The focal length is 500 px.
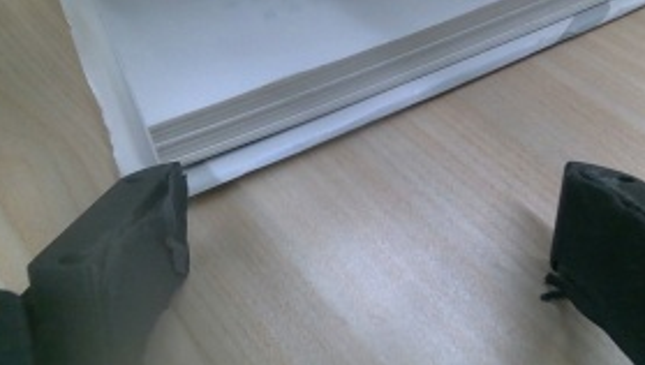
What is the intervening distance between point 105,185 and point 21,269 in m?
0.023

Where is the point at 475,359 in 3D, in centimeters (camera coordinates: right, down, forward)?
(2.9, 3.4, 9.6)

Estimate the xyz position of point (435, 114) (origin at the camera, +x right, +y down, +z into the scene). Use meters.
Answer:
(0.028, -0.017, 0.122)

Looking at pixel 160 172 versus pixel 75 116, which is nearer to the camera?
pixel 160 172

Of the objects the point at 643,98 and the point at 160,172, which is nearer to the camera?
the point at 160,172

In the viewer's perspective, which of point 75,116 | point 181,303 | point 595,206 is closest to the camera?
point 595,206

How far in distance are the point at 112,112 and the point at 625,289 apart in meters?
0.113

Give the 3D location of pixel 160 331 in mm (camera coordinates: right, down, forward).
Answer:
(-32, 29, 99)

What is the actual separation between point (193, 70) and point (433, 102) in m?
0.061

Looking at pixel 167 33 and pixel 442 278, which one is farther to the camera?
pixel 167 33

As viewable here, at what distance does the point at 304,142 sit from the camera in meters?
0.118

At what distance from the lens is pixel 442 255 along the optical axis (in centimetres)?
10.6

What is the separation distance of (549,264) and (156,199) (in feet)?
0.259

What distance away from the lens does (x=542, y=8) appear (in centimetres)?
13.5

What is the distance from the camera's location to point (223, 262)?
105 mm

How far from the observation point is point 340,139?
0.119 metres

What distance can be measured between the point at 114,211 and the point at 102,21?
0.275 feet

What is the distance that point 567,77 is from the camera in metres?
0.127

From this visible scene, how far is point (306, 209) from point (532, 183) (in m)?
0.051

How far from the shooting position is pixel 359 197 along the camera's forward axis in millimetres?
112

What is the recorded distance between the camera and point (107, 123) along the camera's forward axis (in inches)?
4.76

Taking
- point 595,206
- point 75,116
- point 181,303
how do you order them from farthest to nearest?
1. point 75,116
2. point 181,303
3. point 595,206

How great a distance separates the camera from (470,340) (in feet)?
0.321
